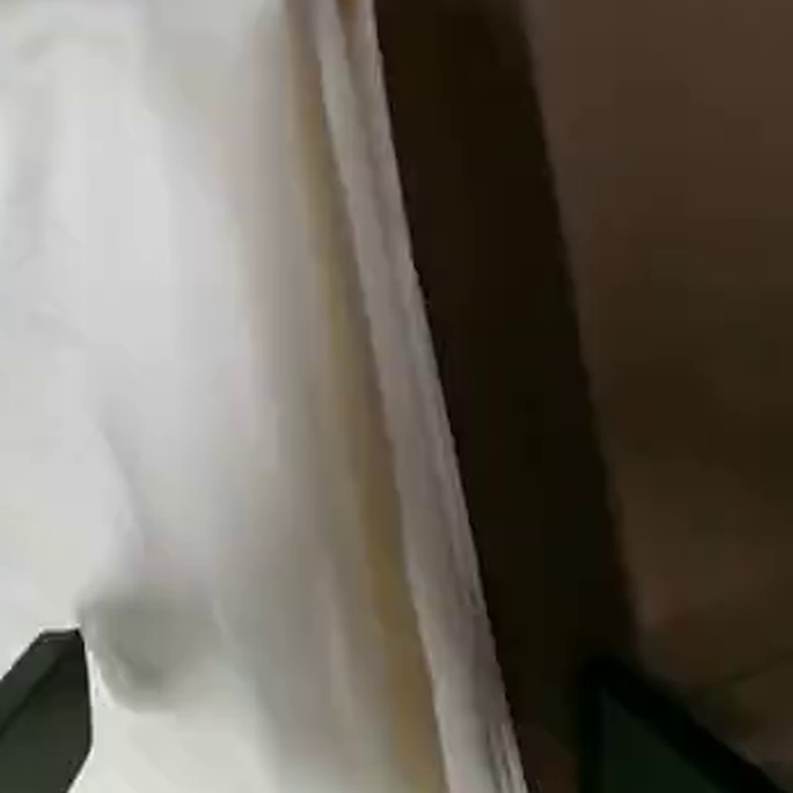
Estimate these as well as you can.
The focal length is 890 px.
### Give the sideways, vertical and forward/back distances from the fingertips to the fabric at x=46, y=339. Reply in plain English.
44 mm left, 55 mm up and 18 mm back, relative to the hand.

